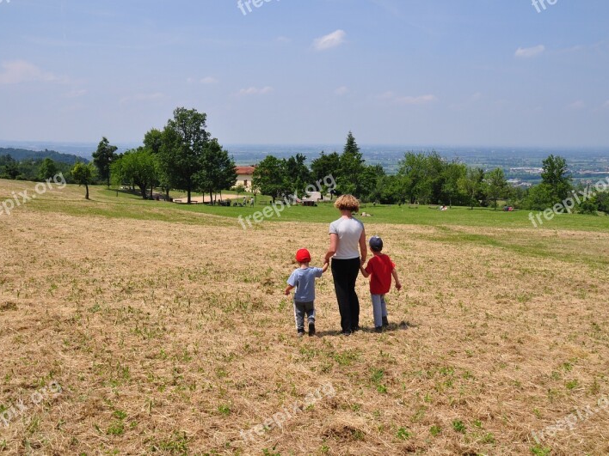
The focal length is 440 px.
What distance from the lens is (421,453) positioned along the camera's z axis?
504 centimetres

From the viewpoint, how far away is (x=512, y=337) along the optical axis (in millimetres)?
8866

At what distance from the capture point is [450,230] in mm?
30948

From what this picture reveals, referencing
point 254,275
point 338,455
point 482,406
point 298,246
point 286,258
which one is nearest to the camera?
point 338,455

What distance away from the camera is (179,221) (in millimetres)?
31933

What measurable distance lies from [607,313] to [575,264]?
7.70m

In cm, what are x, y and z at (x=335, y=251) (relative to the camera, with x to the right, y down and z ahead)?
(57, 42, 802)

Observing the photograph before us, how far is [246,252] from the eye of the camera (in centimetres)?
1901

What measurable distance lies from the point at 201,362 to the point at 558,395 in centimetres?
552

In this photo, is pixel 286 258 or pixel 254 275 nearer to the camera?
pixel 254 275

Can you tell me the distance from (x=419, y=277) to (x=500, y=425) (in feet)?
30.5

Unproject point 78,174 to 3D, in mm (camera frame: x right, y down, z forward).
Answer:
(-23667, -5586, 46452)

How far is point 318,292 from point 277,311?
2.20 m

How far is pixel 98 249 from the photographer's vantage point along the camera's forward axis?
17.8 meters

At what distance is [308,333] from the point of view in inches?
346

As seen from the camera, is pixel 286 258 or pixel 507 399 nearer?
pixel 507 399

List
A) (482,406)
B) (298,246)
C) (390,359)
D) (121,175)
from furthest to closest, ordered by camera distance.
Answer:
(121,175), (298,246), (390,359), (482,406)

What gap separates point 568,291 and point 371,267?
8048mm

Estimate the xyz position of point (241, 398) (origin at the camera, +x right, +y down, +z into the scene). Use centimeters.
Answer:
(-89, 240, 619)

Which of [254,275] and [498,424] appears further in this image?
[254,275]

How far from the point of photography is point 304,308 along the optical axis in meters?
8.58

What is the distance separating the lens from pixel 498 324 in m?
9.82

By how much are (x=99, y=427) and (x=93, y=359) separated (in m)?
2.17
